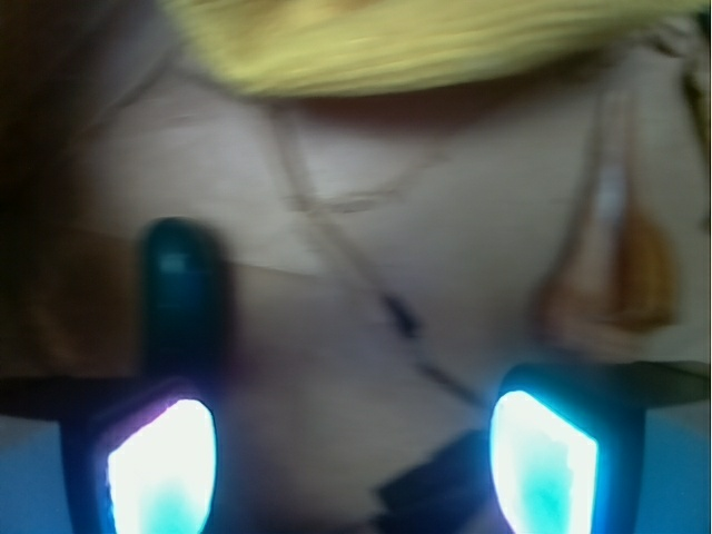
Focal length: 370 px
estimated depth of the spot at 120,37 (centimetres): 9.5
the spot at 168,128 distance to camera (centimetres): 10.2
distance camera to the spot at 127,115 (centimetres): 10.1
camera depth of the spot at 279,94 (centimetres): 6.9
